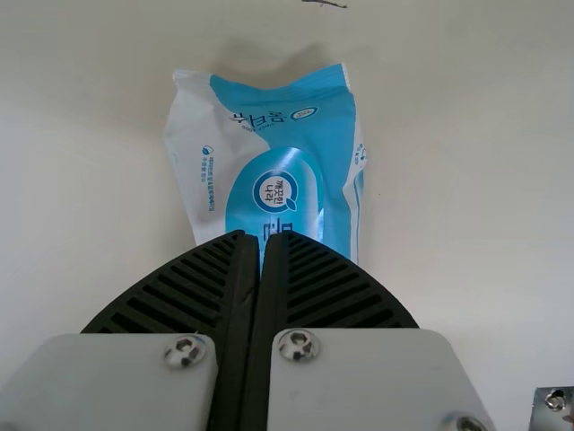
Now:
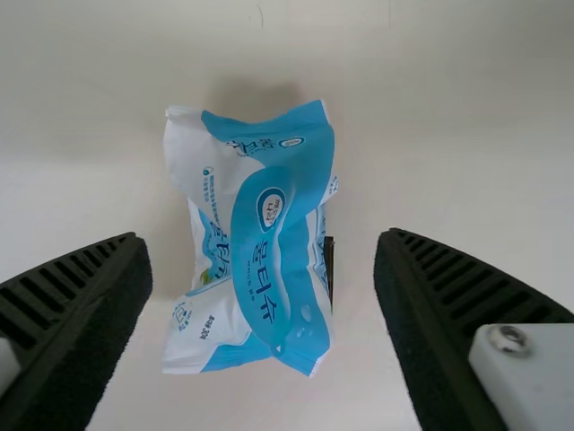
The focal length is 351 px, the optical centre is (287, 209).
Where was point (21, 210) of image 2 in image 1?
[16, 85]
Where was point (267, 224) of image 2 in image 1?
moved
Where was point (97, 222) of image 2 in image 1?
[95, 98]
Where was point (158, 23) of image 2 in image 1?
out of view
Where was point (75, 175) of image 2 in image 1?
[67, 44]
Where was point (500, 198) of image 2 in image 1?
[561, 71]
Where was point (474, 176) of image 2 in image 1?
[530, 42]
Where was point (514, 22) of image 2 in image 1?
out of view
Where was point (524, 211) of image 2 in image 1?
out of view
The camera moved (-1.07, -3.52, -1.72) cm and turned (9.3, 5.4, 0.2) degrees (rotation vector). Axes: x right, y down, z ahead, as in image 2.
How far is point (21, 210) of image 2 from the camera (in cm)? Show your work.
Match in image 1: (16, 85)
Lens distortion: small
Corrected for the turn = (16, 85) rotated by (-9.3, -5.4, -0.2) degrees = (-27, 140)
Shift in y = 140 - 210 = -70 px
Pixels from centre = 140 - 209 = -69 px
Depth = (focal length * move down - pixels from centre * move ahead) / shift = (351 * (-3.52) - (-69) * (-1.72)) / (-70) = (-1235.52 - 118.68) / (-70) = -1354.2 / (-70) = 19.3 cm
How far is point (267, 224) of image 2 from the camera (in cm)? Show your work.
Match in image 1: it moved, so can't triangulate
Estimated depth: about 12.8 cm
